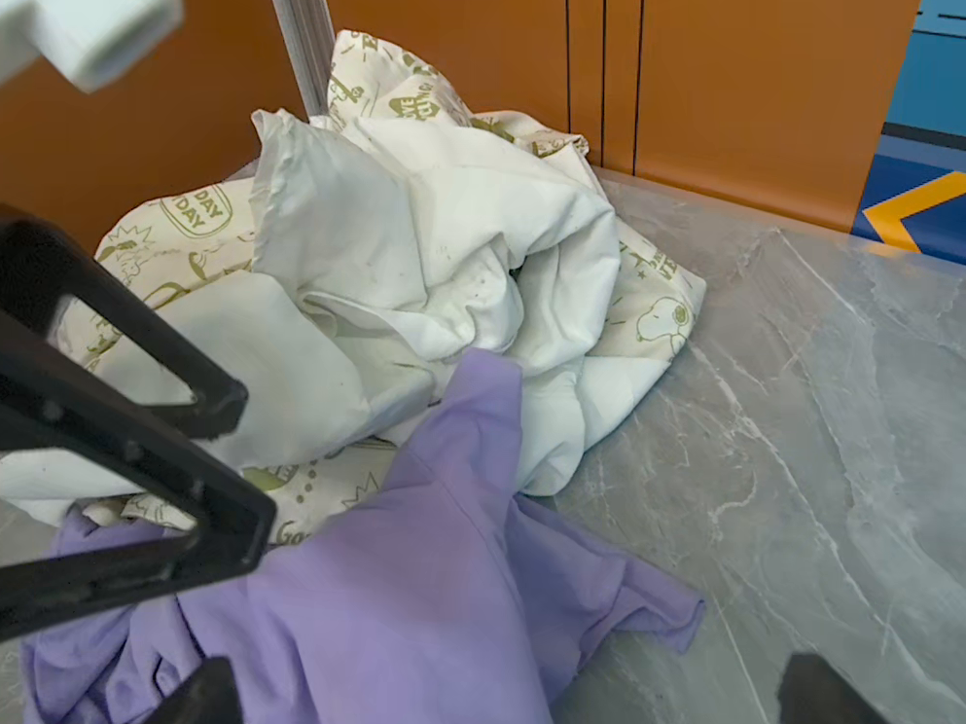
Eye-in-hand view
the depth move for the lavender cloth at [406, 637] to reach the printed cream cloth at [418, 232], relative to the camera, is farther
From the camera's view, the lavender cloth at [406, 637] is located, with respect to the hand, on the left.
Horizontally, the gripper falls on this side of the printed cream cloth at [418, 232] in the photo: right
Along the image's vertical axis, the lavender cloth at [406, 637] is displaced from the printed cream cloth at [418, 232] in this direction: down.
